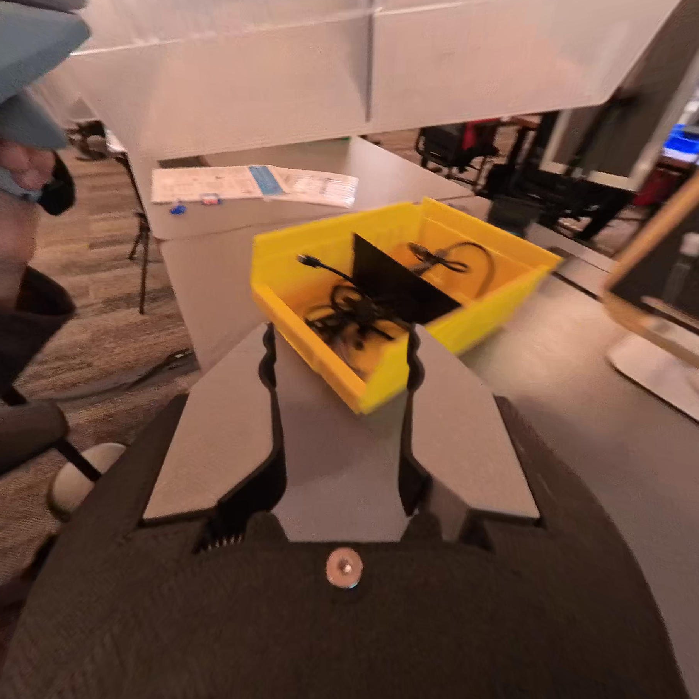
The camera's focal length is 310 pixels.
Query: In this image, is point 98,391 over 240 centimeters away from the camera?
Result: No.
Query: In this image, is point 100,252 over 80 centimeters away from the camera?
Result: Yes.
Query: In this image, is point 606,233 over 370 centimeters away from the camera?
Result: No.
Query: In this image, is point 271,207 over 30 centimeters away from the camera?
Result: Yes.
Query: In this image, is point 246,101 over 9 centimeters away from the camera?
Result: Yes.
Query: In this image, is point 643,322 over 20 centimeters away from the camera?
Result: Yes.
